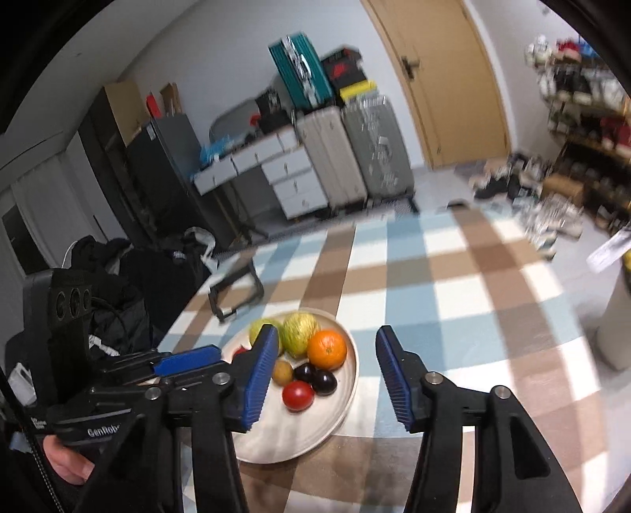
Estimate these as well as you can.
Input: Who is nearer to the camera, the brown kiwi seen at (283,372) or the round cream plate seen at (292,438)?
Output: the round cream plate
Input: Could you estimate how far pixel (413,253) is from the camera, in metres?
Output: 0.362 m
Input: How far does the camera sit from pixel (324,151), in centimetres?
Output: 149.6 cm
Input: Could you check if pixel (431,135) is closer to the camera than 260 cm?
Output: yes
